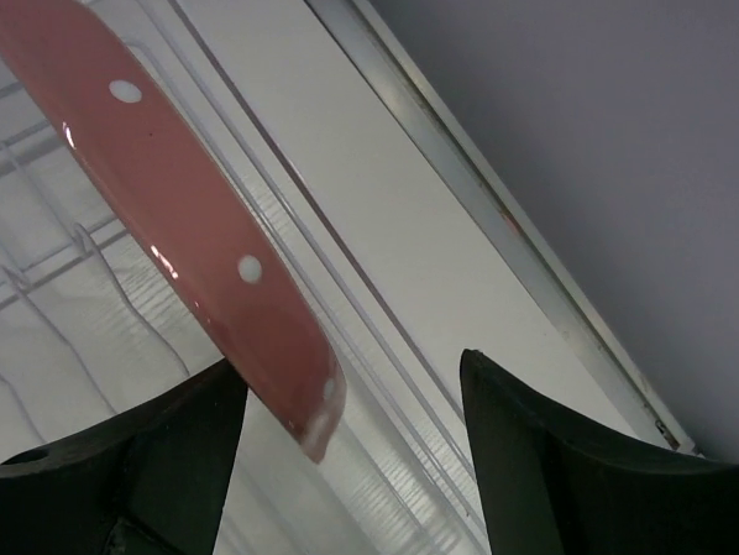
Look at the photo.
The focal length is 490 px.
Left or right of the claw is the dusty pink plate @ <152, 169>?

left

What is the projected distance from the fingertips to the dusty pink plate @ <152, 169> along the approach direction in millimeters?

10 mm

